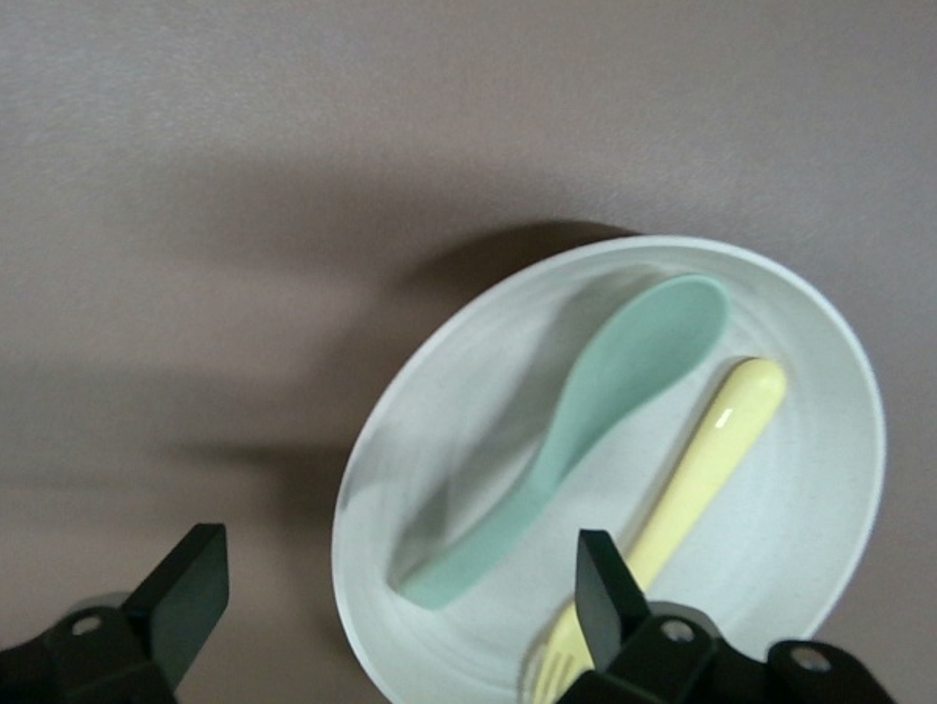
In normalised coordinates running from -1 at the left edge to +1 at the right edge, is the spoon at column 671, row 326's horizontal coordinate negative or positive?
Positive.
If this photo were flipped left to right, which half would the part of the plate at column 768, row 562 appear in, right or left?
Left.
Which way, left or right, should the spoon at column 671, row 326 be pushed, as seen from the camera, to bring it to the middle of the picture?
Left.
